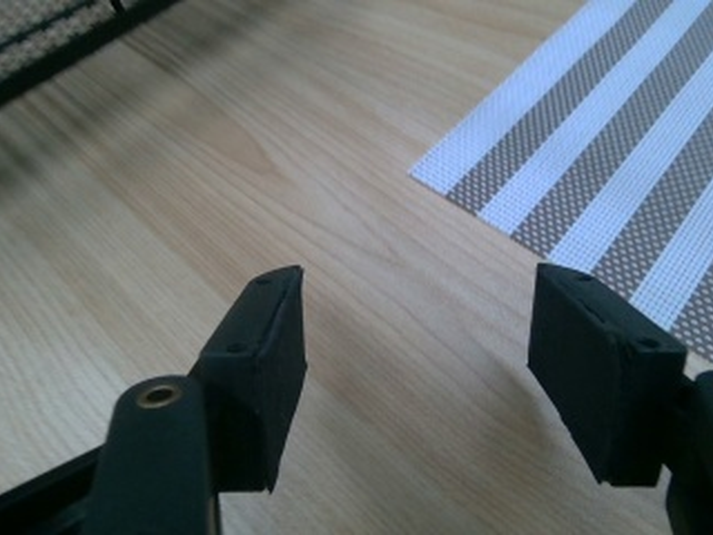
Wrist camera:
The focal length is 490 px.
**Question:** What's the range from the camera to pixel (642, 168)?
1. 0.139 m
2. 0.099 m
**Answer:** 1

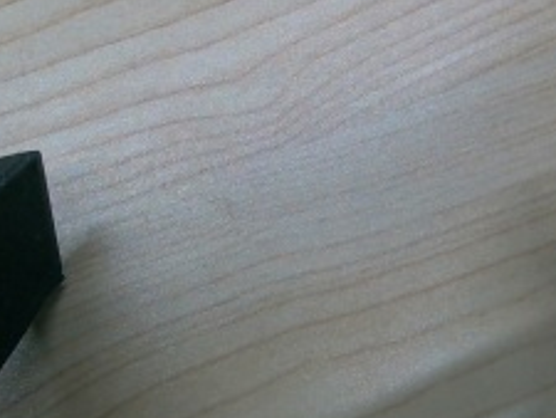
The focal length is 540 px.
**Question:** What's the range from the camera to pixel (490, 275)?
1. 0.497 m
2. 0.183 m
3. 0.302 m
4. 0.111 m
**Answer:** 4

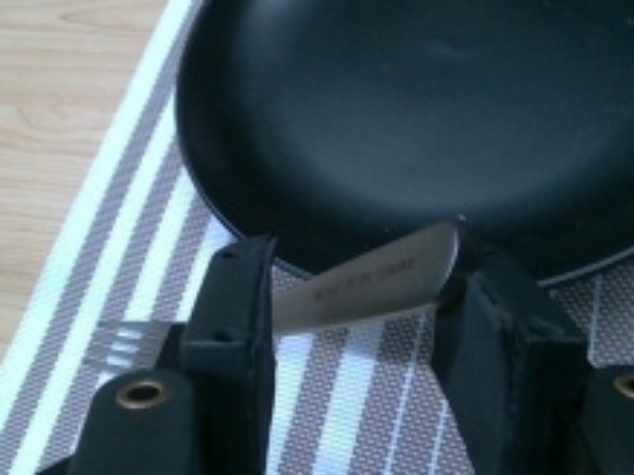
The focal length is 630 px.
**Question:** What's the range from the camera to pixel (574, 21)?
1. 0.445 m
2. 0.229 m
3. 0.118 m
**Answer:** 2

